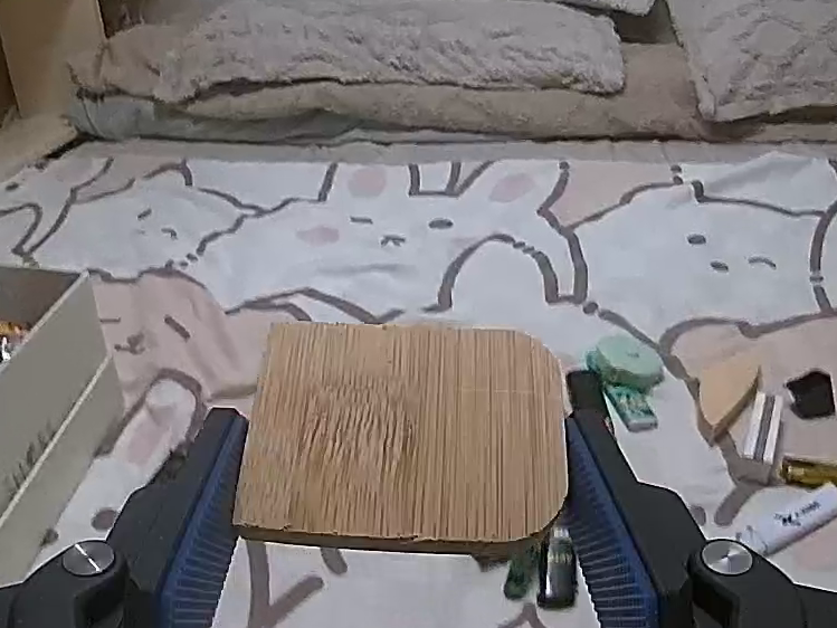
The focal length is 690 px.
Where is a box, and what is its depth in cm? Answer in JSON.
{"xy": [30, 433], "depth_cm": 36.9}
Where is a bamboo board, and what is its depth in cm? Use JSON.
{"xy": [400, 433], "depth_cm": 11.1}
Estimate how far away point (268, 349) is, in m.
0.123
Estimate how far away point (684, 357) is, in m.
0.476
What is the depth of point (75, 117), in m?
1.034
